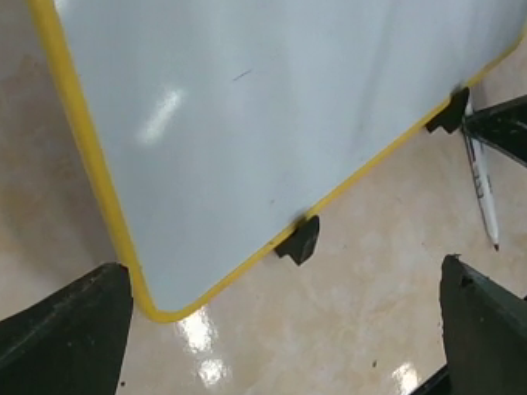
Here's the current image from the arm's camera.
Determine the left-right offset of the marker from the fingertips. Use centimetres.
Maybe 14.4cm right.
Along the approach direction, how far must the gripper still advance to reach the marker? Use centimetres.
Looks like 23.8cm.
